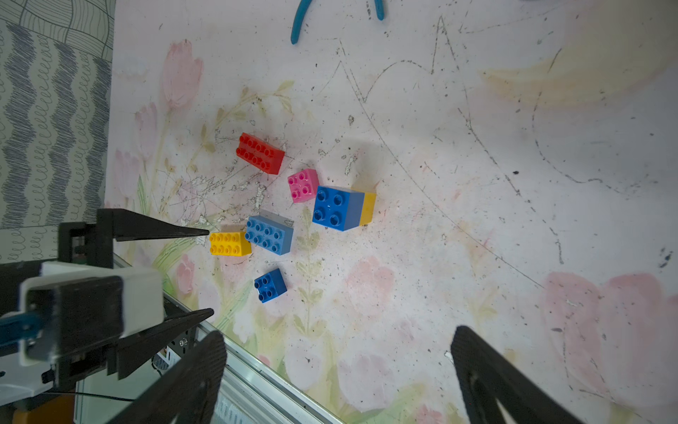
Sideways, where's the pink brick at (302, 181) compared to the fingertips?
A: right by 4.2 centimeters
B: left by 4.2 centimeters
B
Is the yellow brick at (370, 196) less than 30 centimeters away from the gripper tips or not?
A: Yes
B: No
A
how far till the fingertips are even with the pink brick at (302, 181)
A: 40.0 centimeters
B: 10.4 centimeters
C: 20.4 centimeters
C
